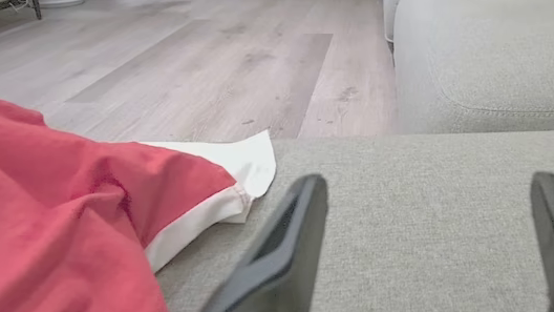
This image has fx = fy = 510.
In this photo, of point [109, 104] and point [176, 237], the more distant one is point [109, 104].
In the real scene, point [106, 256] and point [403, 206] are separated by 167 mm, point to point.
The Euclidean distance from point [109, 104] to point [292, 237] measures 1693 mm.
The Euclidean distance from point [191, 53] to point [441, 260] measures 2006 mm.
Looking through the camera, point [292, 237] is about 88 mm away.
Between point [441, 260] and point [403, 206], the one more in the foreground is point [441, 260].
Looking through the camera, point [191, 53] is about 2175 mm away.
